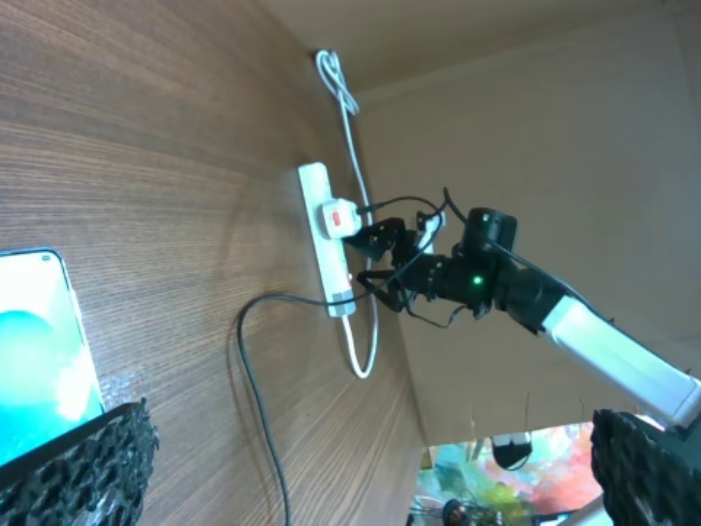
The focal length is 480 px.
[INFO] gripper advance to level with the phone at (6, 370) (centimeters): 9.1
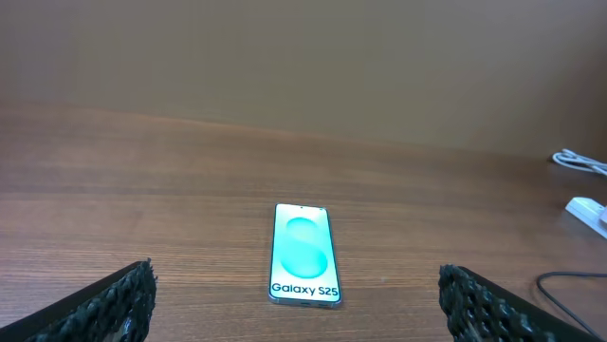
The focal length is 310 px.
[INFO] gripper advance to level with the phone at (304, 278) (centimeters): 15.9
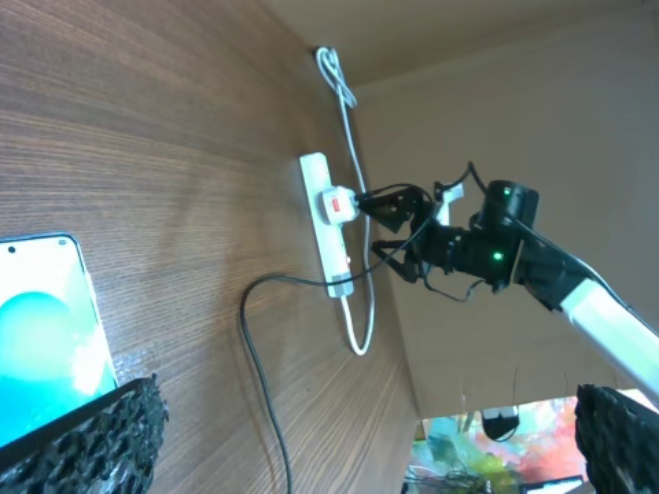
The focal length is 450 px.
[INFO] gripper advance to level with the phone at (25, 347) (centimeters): 9.1
